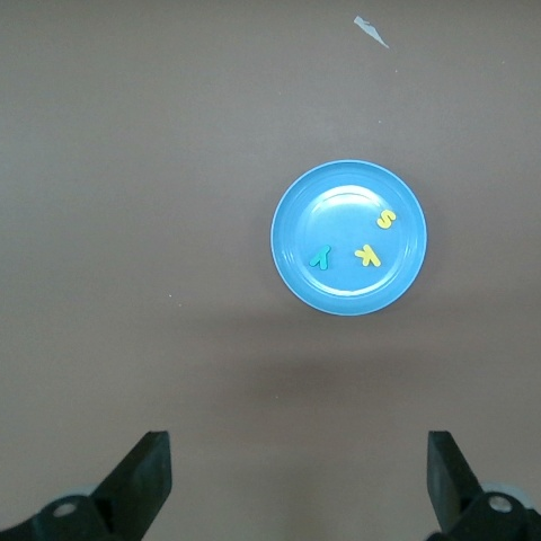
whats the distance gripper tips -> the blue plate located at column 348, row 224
approx 0.426 metres
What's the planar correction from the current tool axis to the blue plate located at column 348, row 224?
0.036 metres right and 0.092 metres up
